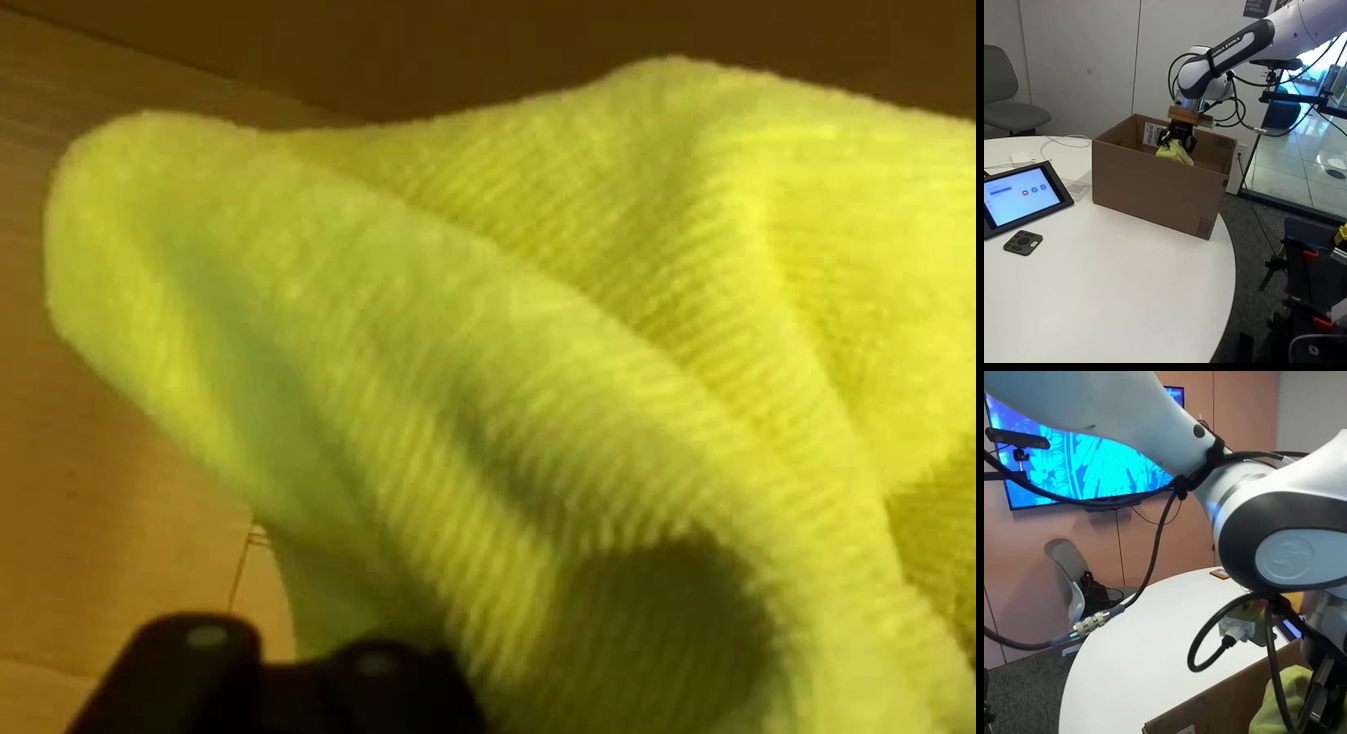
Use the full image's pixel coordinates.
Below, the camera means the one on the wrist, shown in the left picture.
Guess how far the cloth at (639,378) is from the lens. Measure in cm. 11.9
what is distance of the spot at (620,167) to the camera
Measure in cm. 13.1
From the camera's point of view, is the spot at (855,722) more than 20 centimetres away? no
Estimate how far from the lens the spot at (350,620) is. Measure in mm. 138
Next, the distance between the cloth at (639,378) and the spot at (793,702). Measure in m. 0.033
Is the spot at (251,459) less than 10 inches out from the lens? yes
